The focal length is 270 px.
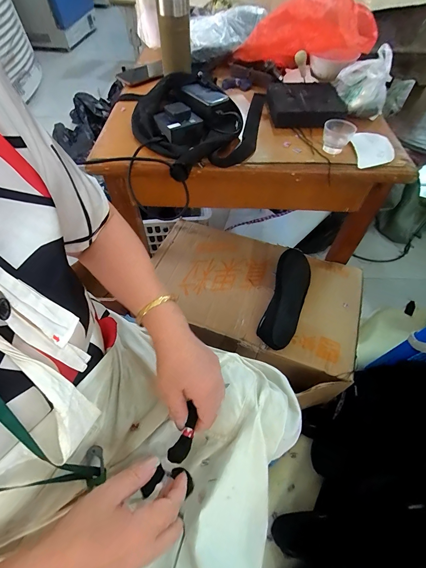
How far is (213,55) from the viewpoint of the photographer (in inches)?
28.62

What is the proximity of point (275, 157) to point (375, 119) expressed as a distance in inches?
10.72

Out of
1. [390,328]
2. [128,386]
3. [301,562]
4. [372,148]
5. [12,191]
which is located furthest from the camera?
[390,328]

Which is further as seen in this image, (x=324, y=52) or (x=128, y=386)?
(x=324, y=52)

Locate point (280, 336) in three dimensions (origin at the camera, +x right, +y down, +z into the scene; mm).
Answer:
(145, 113, 594)

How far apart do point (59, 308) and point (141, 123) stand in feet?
1.54

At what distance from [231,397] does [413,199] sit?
124.4 centimetres

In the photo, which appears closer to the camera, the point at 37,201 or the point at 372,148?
the point at 37,201

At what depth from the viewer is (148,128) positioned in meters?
0.55

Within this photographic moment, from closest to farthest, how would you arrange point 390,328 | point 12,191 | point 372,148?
point 12,191 → point 372,148 → point 390,328

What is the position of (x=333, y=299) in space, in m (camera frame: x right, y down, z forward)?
(0.298, 0.037, 0.676)

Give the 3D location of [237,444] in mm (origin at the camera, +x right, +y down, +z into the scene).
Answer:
(32, 210, 359)

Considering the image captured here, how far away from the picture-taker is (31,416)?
241mm

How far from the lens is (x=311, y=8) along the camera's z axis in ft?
2.02

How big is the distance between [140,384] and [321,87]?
2.376 ft

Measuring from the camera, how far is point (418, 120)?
900 millimetres

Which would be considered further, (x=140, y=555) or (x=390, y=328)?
(x=390, y=328)

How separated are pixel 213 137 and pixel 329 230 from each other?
2.085ft

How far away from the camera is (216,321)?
66.9cm

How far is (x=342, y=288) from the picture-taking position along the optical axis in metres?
0.68

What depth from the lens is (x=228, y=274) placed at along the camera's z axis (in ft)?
2.32

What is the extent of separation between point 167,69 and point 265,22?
28.9 centimetres
